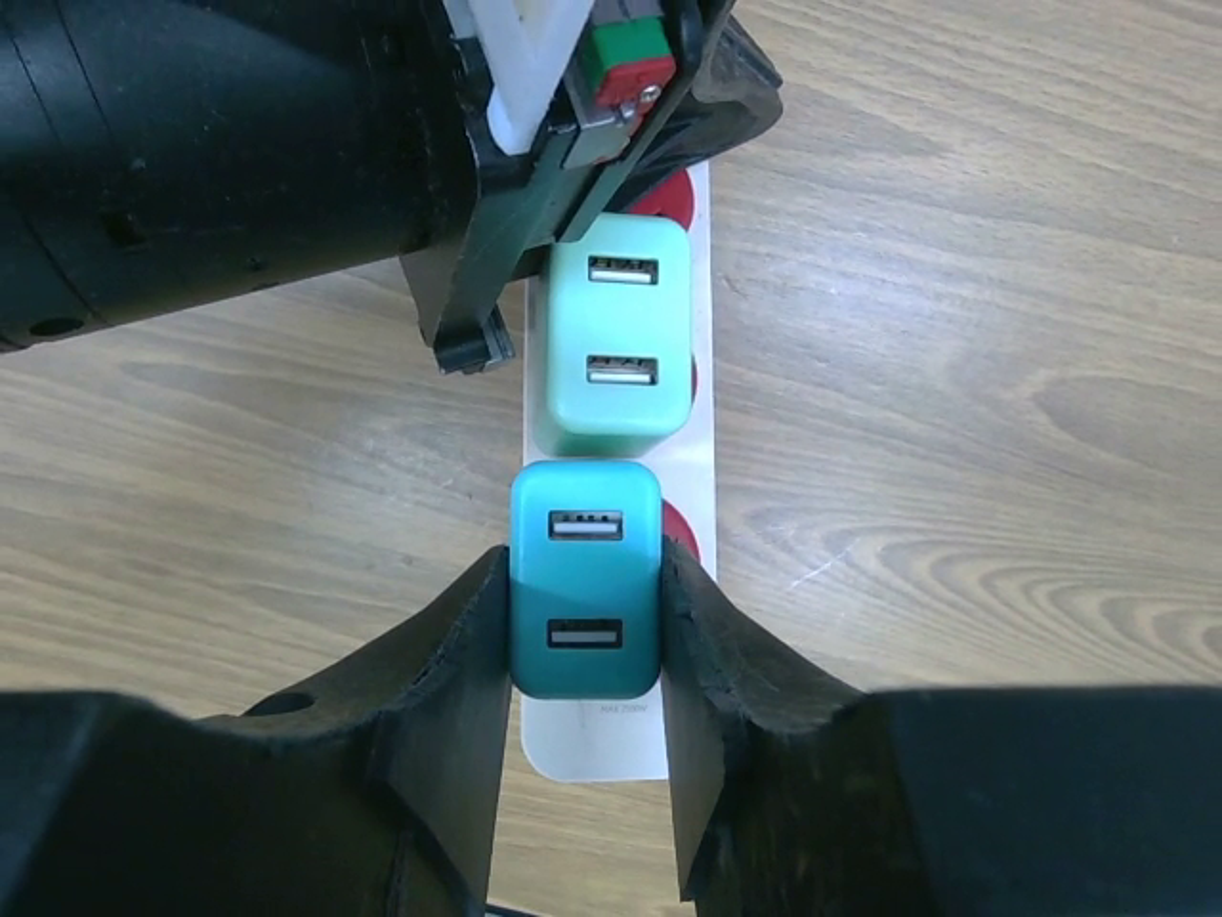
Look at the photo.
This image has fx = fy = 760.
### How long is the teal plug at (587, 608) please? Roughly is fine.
39 millimetres

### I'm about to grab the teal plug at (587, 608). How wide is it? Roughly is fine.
24 millimetres

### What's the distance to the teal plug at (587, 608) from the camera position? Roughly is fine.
120 millimetres

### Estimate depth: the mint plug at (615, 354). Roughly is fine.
115 millimetres

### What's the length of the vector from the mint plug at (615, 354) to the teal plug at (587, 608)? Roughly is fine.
40 millimetres

